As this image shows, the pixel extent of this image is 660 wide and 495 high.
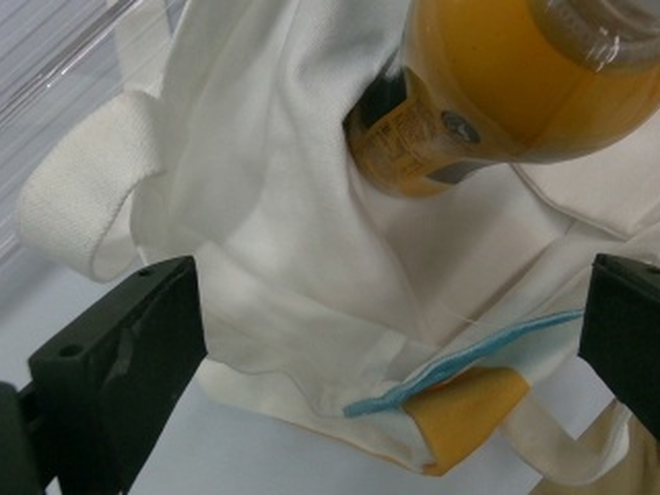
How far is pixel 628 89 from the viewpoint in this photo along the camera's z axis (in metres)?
0.08

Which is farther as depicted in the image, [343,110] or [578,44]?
[343,110]

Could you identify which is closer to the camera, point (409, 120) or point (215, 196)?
point (409, 120)

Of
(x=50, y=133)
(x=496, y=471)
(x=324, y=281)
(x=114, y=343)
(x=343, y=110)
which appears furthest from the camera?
(x=496, y=471)

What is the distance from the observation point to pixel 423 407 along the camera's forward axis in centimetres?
14.8

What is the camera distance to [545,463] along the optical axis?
185mm

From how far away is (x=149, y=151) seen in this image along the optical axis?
111mm

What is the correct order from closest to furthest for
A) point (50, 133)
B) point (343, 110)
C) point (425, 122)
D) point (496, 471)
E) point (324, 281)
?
point (425, 122) → point (343, 110) → point (324, 281) → point (50, 133) → point (496, 471)

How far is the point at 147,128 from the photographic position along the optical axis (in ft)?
0.37

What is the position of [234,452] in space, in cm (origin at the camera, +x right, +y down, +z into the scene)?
(-4.5, 9.7, 21.2)

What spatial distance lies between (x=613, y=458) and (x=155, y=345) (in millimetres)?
180

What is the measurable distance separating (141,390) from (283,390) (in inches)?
5.46

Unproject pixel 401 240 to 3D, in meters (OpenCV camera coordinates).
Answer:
(0.035, -0.004, 0.215)

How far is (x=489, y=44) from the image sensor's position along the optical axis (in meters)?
0.08

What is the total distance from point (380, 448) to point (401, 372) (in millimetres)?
51

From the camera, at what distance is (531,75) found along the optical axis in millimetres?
81

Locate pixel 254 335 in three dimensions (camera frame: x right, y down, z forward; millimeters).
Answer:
(-27, 31, 161)

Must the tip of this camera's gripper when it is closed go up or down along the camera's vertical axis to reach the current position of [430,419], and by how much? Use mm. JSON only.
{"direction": "down", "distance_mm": 50}

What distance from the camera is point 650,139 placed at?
0.20 m

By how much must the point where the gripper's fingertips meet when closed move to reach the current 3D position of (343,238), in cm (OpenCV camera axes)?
(-1.0, -1.0, 4.1)

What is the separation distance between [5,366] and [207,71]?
159 mm

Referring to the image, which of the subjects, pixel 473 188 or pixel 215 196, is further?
pixel 473 188

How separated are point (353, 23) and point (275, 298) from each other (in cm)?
9.9

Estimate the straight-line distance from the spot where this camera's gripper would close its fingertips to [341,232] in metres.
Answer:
0.04

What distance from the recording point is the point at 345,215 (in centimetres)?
14.8

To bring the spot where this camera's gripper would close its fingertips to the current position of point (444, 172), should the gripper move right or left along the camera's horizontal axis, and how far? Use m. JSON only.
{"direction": "right", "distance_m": 0.025}

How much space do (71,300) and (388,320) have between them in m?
0.14
